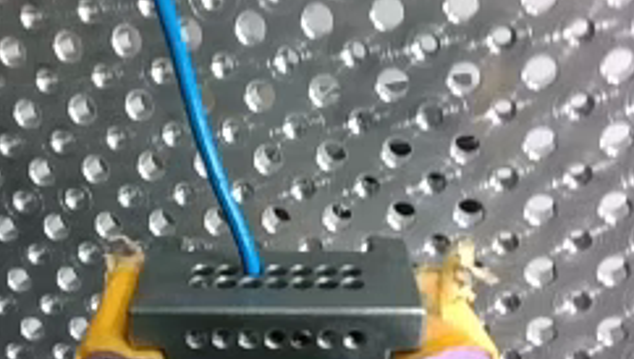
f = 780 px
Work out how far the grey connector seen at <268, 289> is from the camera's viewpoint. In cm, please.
12.0
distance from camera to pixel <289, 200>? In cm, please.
24.8
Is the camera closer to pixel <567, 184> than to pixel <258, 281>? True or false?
false
